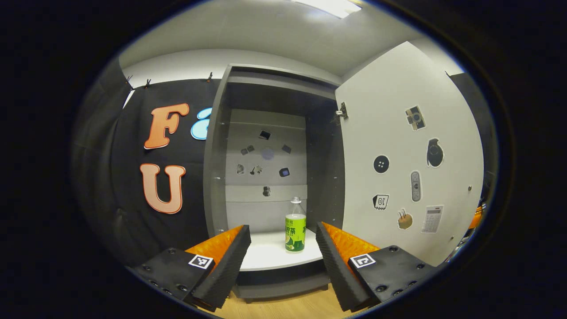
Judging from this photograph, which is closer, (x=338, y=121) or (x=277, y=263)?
(x=277, y=263)

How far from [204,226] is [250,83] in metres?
0.73

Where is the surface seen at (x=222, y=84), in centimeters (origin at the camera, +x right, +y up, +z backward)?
(-15.6, 21.9, -28.9)

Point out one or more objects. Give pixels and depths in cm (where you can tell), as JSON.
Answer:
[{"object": "pale shelf", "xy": [266, 255], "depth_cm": 33.3}, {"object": "door", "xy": [407, 155]}, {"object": "cabinet", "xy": [270, 92], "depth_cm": 41.3}]

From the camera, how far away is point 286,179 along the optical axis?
61.7cm

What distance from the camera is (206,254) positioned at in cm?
7.5

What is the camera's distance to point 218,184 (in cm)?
35.1

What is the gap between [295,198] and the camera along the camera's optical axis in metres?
0.41

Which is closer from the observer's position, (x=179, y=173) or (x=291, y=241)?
(x=291, y=241)

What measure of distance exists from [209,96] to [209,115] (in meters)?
0.17

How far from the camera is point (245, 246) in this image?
0.12 meters

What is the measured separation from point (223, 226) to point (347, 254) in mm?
405

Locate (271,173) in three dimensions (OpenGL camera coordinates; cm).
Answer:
(-4.9, -6.8, -60.1)

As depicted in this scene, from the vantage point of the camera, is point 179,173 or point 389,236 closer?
point 389,236

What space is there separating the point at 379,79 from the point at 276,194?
0.60 meters

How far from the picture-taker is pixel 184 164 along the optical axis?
590mm

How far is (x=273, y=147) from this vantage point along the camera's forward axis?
24.41 inches

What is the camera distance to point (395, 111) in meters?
0.23
